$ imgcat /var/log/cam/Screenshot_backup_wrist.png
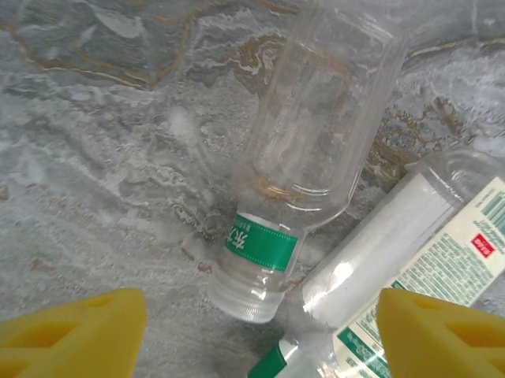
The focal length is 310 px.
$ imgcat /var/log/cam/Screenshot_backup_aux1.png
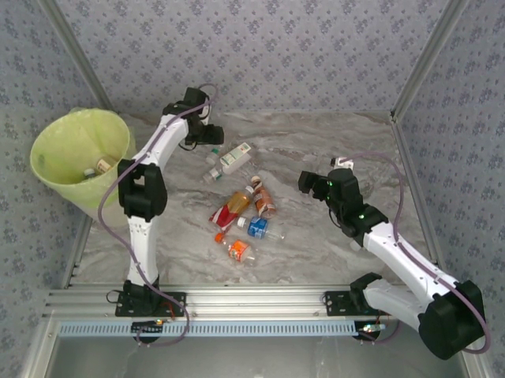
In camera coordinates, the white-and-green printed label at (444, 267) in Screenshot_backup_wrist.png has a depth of 14.4 cm.
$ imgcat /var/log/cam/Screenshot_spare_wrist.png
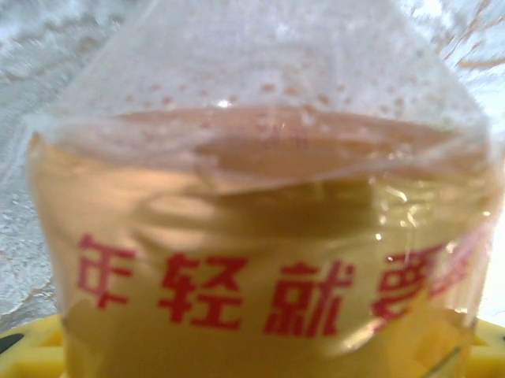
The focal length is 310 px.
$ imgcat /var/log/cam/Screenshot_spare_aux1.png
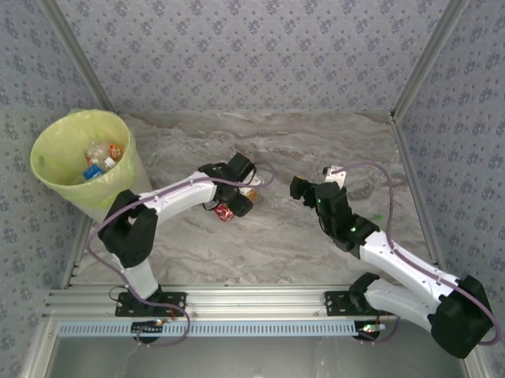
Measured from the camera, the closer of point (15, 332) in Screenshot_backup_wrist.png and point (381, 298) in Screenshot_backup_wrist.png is point (15, 332) in Screenshot_backup_wrist.png.
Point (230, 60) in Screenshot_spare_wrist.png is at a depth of 14.7 cm.
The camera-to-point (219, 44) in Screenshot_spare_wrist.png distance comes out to 14.6 cm.
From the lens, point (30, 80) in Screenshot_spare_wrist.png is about 16.0 cm away.
